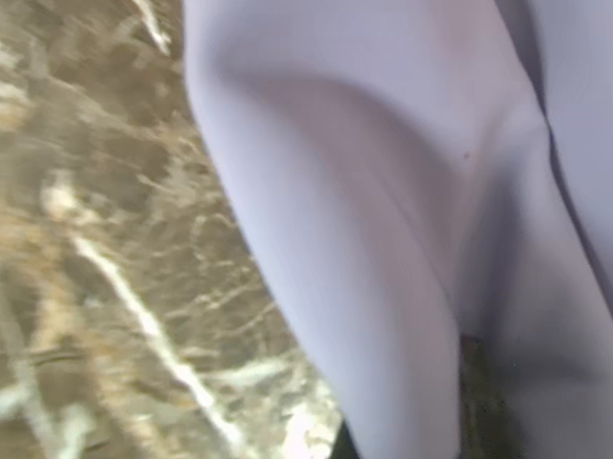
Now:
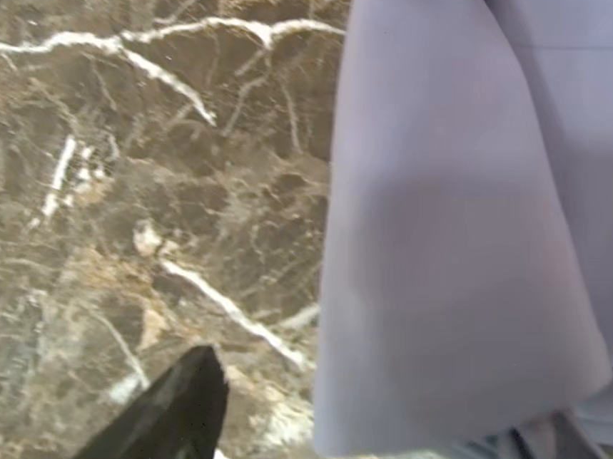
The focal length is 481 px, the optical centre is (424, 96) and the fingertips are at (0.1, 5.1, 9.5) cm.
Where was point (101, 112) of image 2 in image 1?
[28, 7]
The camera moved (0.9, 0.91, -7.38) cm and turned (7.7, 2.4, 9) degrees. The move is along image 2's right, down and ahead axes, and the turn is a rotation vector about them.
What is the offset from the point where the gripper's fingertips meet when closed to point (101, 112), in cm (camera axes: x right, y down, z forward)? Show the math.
In image 1: (28, 7)
Lens distortion: small
Without the rotation = (28, 7) rotated by (-7.7, -2.4, -9) degrees = (-8, 136)
Disparity in x = -8 - 101 = -109 px
Pixels from centre = -8 - 424 = -432 px
Depth = (focal length * move right - pixels from centre * move ahead) / disparity = (481 * 0.9 - (-432) * (-7.38)) / (-109) = (432.9 - 3188.16) / (-109) = -2755.26 / (-109) = 25.3 cm
Right of the camera = (x - centre x) * depth / focal length = (101 - 424) * 25.3 / 481 = -17.0 cm
Down from the camera = (y - centre y) * depth / focal length = (112 - 96) * 25.3 / 481 = 0.8 cm
From the fingertips = (right, down, depth) - fingertips = (-17.0, 0.8, 25.3) - (0.1, 5.1, 9.5) = (-17.1, -4.3, 15.8) cm
Is that point where the fingertips would close? no
